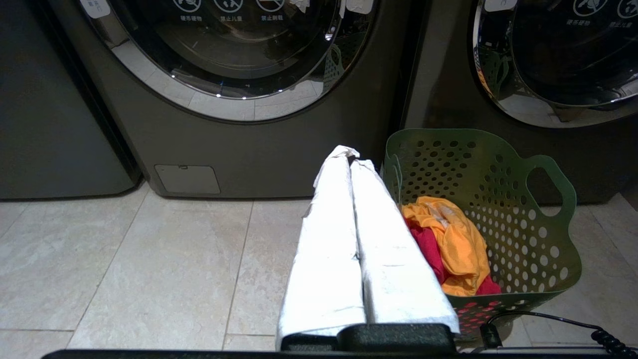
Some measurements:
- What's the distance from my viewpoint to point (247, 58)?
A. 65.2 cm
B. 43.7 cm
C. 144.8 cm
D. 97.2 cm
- A
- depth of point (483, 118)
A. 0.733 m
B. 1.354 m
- A
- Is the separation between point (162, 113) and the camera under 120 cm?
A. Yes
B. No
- A
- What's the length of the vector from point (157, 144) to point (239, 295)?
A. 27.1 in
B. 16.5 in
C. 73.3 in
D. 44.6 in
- B
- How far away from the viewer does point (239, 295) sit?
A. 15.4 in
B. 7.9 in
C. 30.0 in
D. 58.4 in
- C
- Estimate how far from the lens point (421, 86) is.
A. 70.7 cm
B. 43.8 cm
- A
